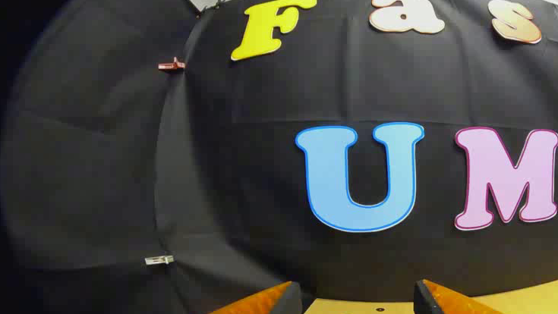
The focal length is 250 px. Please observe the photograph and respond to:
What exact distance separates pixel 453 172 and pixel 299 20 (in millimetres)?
715

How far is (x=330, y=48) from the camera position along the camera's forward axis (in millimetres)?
645

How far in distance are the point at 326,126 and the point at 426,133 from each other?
0.26 meters

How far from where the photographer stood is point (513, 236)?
40.3cm

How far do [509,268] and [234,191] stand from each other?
2.950 feet

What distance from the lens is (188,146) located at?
0.76 metres

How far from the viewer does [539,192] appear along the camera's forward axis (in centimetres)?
37.1

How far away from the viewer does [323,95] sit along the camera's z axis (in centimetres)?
63.9

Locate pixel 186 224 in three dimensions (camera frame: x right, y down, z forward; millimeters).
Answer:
(-305, 225, 704)

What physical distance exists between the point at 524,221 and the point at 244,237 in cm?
85.8

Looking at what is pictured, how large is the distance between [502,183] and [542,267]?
1.343ft

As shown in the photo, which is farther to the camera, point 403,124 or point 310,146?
point 310,146

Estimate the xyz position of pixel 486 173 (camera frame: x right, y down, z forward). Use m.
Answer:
(0.522, 0.038, 0.454)

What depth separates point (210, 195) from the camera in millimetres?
748

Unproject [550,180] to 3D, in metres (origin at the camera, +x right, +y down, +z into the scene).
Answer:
(0.745, 0.054, 0.354)

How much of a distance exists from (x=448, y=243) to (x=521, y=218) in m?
0.24

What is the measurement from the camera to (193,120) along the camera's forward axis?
780 millimetres

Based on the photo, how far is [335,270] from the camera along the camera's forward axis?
2.058 ft

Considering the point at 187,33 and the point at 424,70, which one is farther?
the point at 187,33

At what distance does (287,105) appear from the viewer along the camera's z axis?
2.210ft

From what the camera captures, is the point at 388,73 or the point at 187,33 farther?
the point at 187,33
